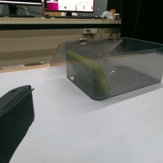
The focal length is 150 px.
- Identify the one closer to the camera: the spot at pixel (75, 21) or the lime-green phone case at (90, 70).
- the lime-green phone case at (90, 70)
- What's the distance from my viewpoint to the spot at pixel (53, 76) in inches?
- 16.8 inches
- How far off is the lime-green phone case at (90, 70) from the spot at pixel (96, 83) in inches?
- 1.1 inches
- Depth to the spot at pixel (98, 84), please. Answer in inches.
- 11.5 inches
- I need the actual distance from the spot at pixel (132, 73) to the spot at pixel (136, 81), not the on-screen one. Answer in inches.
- 1.2 inches
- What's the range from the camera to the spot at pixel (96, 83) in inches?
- 11.5 inches
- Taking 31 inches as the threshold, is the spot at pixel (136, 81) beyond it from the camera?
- nope
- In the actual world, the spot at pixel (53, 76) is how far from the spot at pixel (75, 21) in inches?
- 51.0 inches
